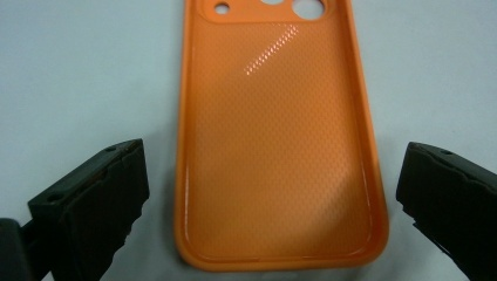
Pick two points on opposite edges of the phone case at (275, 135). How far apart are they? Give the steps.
Actual size ≈ 7.9 cm
Endpoints: (178, 135), (373, 135)
Apparent size = 373 - 178 = 195 px
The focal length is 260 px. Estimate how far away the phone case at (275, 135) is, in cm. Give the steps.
Distance from the camera = focal length × actual size / apparent size = 260 × 7.9 / 195 = 10.5 cm
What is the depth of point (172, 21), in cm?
12.7
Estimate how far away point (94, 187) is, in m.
0.063
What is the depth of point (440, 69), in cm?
11.9
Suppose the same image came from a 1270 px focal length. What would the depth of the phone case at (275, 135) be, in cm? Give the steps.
Distance from the camera = focal length × actual size / apparent size = 1270 × 7.9 / 195 = 51.5 cm
